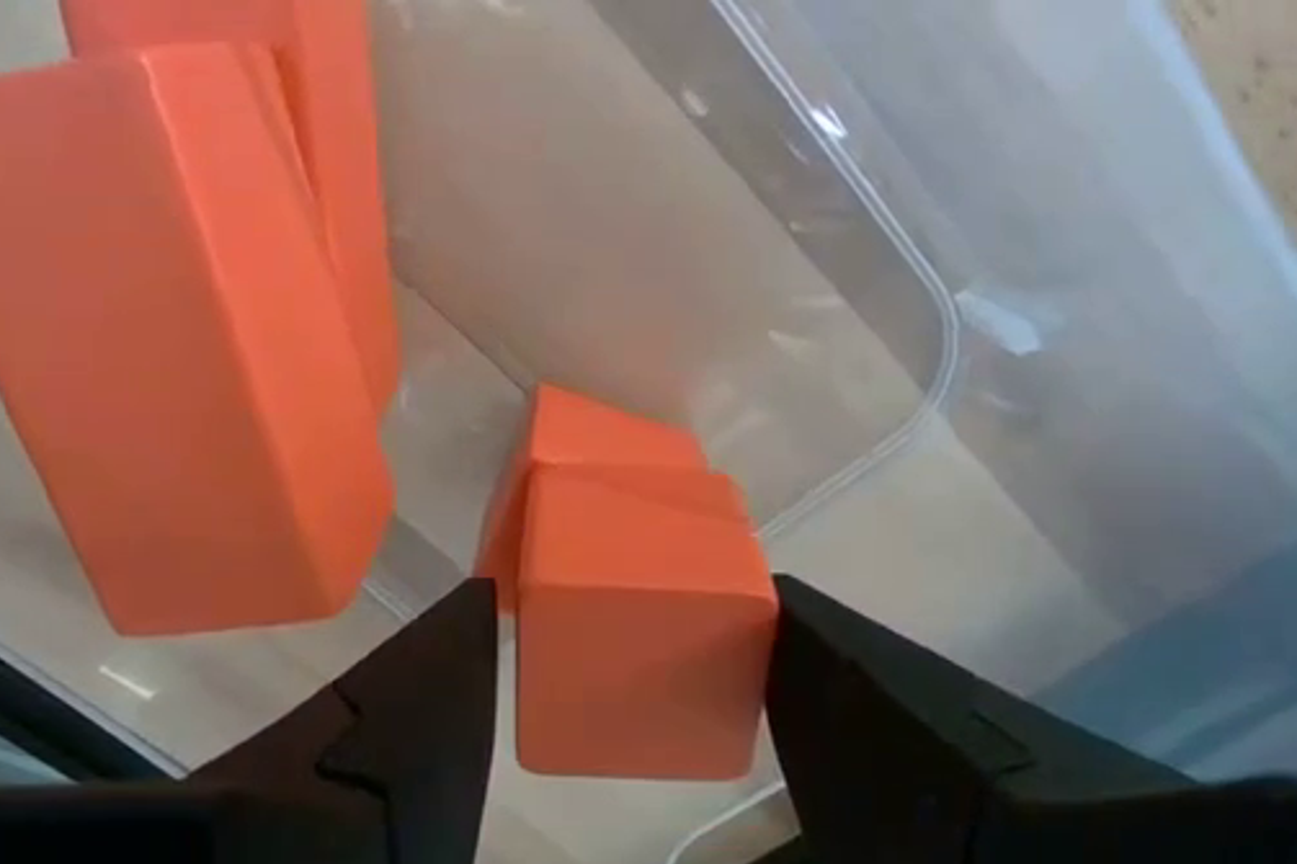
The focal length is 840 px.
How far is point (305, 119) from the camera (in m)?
0.098
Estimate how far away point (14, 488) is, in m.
0.168
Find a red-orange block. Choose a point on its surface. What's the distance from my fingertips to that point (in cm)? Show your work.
Where the fingertips would meet: pixel (640, 609), depth: about 10.9 cm
Red-orange block: pixel (96, 179), depth: about 7.4 cm
Ahead = object depth - fingertip depth = 7.4 - 10.9 = -3.5 cm
Right of the fingertips: about -5.2 cm
Down from the fingertips: about -4.4 cm
Distance = sqrt(ahead^2 + right^2 + down^2) = sqrt((-3.5)^2 + (-5.2)^2 + (-4.4)^2) = 7.7 cm
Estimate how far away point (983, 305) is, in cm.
14.4
